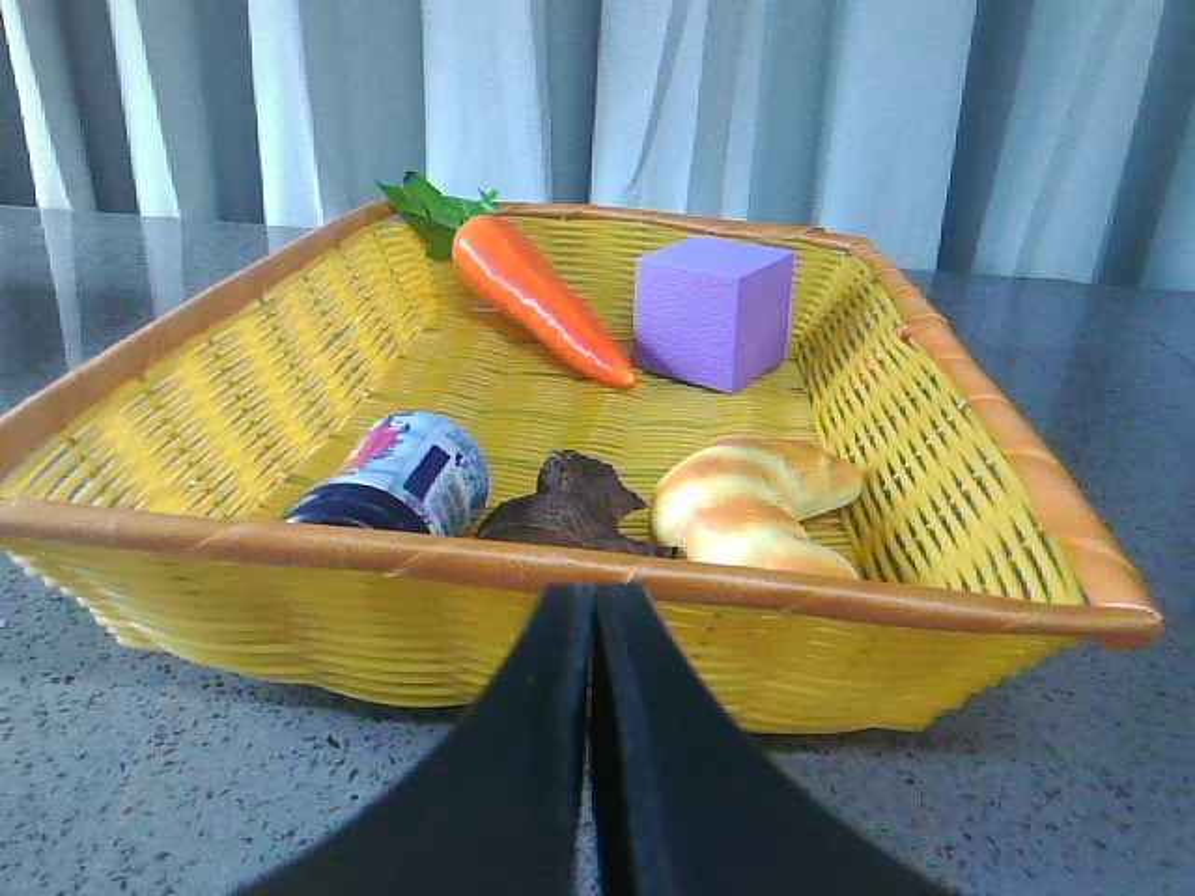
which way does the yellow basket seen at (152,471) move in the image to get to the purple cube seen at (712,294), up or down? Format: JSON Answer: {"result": "up"}
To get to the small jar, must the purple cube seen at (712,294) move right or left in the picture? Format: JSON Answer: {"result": "left"}
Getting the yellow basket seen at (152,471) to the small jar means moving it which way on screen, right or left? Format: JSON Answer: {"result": "right"}
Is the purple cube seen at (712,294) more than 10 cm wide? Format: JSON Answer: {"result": false}
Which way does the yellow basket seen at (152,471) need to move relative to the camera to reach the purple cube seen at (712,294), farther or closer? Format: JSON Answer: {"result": "farther"}
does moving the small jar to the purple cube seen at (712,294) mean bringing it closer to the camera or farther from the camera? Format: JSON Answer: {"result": "farther"}
